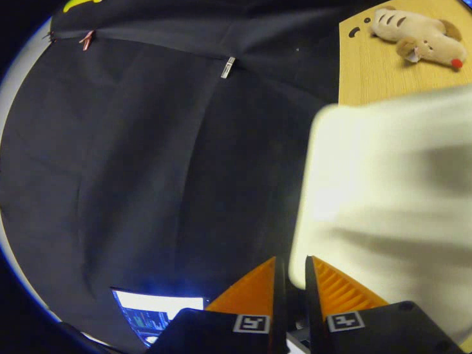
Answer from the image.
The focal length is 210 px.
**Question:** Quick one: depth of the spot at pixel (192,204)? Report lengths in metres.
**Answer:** 0.707

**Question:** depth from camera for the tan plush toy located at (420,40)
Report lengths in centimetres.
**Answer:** 17.0

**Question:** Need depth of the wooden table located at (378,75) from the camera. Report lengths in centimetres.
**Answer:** 32.5

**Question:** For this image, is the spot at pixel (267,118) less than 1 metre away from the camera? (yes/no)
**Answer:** Yes

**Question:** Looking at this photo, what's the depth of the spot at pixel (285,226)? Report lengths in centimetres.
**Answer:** 80.1

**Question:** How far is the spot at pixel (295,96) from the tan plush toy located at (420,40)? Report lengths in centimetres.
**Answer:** 63.8

